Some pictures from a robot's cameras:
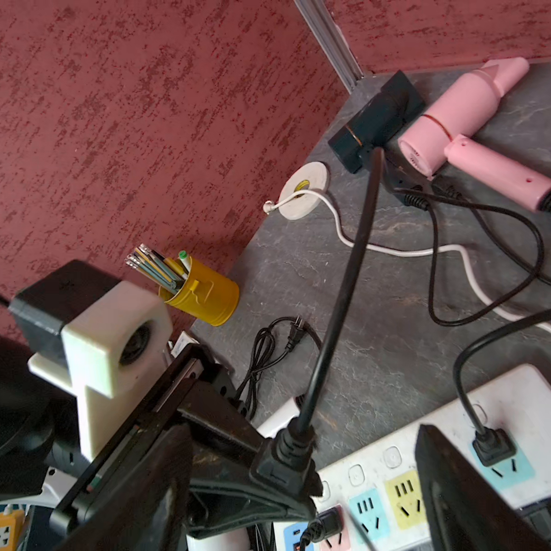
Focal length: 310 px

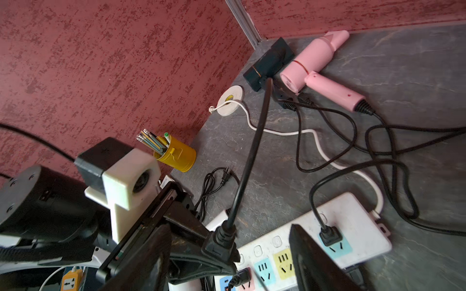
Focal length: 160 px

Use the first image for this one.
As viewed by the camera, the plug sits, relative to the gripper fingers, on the right.
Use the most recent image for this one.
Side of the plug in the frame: right.
